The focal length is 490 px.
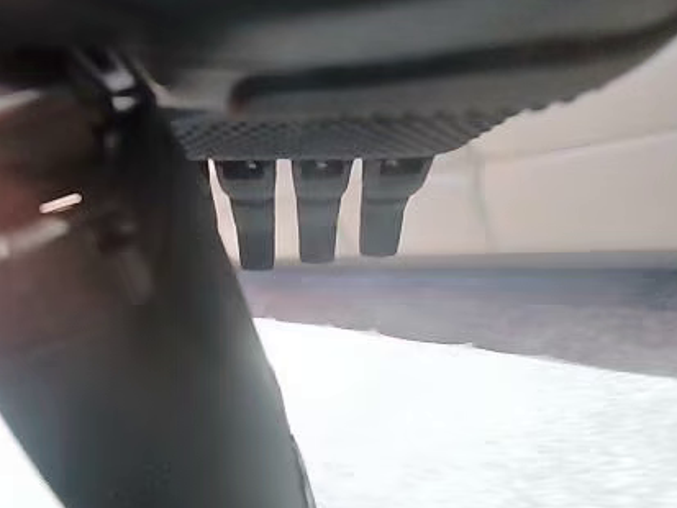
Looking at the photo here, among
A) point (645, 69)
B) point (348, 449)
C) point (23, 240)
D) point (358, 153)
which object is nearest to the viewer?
point (23, 240)

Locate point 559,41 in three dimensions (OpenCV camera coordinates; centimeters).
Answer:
(2.2, -2.2, 5.6)

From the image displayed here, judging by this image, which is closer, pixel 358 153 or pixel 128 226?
pixel 128 226

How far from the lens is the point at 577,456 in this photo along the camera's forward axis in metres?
0.507

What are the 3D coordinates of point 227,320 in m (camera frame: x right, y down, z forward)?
(-0.016, 0.010, 0.069)

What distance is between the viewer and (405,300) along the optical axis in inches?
36.21

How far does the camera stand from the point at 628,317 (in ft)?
2.113

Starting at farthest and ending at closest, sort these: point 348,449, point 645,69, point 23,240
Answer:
point 348,449 → point 645,69 → point 23,240

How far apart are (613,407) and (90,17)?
0.609m

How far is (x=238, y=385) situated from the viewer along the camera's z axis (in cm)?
7.1

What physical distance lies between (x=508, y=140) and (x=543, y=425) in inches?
12.71

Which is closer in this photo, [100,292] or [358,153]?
[100,292]

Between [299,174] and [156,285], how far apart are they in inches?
2.23

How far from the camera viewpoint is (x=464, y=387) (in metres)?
0.659

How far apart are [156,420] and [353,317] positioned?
2.959 feet

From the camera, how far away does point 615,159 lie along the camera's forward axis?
55.7 centimetres

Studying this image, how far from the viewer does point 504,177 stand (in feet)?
2.112

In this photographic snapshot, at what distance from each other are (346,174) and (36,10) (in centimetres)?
7.5

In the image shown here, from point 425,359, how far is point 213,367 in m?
0.710

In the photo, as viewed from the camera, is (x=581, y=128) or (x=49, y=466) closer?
(x=49, y=466)

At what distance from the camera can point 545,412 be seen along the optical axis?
22.45 inches

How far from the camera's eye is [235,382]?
0.071 meters

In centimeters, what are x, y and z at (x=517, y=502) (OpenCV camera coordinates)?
(17.2, 24.2, 48.8)
